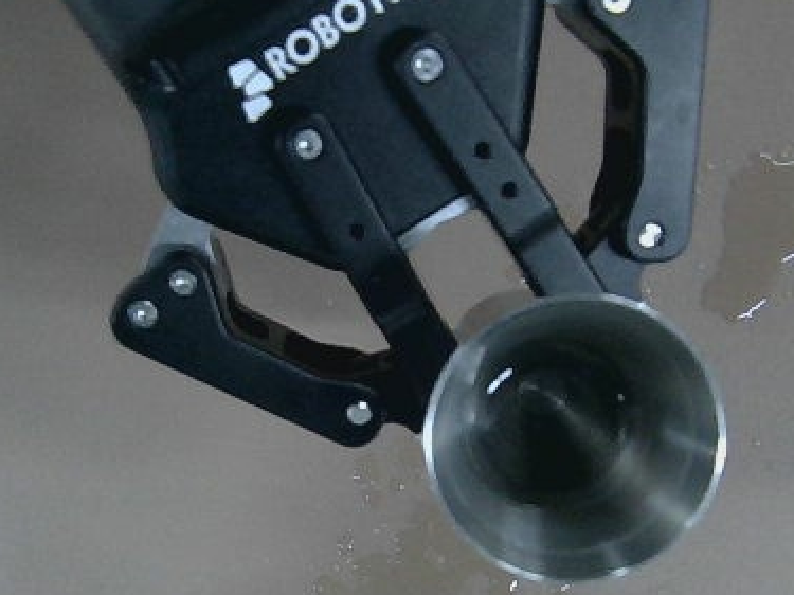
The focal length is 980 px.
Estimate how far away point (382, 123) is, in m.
0.183
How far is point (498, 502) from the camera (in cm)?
17.5
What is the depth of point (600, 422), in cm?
18.7
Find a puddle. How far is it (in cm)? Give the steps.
Pixel: (765, 217)
Endpoints: (743, 321), (785, 152)
Size in pixels = √((785 - 743)² + (321 - 152)²) = 174 px
Physical size ≈ 6.3 cm
Depth = focal length × physical size / size in pixels = 980 × 6.3 / 174 = 35.5 cm
